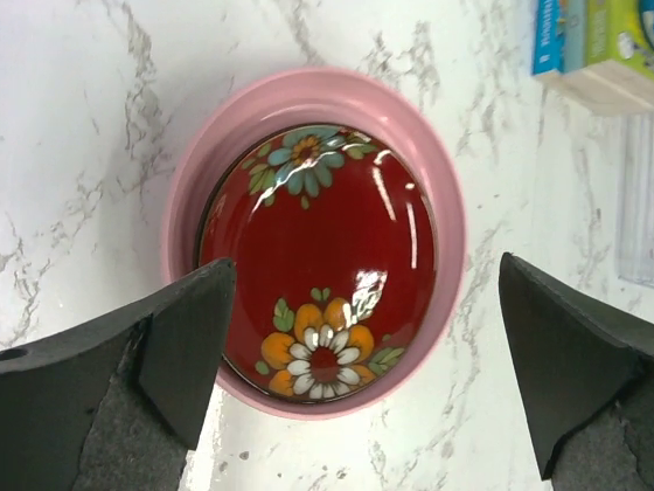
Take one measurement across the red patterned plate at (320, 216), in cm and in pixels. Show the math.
Physical size: about 15.5 cm
Opposite edges: (281, 134), (359, 389)
Apparent size = sqrt((359 - 281)^2 + (389 - 134)^2) = 267 px
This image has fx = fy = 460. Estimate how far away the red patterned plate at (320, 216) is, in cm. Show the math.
Depth = focal length * physical size / apparent size = 460 * 15.5 / 267 = 26.7 cm
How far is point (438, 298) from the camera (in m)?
0.312
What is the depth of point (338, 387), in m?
0.265
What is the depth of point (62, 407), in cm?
6.7
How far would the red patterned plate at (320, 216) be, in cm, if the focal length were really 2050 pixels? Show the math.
Depth = focal length * physical size / apparent size = 2050 * 15.5 / 267 = 119.0 cm
